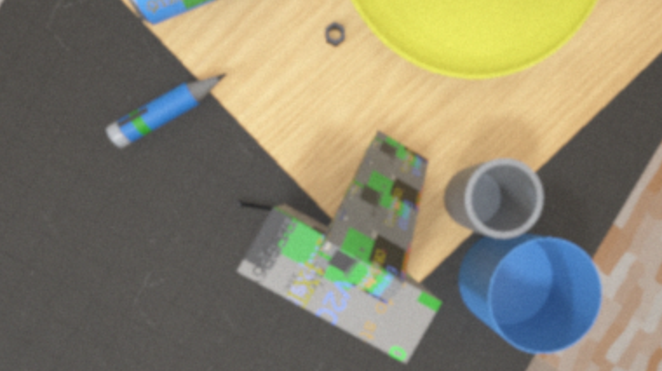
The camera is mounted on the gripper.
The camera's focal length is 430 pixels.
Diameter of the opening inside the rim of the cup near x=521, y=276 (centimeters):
8.3
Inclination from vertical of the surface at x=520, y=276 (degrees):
90
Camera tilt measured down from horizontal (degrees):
88
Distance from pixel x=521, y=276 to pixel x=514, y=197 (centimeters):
7.5
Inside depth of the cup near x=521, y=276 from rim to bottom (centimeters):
6.5
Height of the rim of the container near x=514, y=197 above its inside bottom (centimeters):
5.9
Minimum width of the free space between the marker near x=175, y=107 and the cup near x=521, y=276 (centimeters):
25.0
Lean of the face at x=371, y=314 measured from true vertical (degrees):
90
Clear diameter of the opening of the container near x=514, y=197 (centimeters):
4.9
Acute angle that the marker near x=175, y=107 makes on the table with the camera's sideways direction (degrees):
30
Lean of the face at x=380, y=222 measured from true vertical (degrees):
36
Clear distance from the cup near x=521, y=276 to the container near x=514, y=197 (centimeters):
0.6
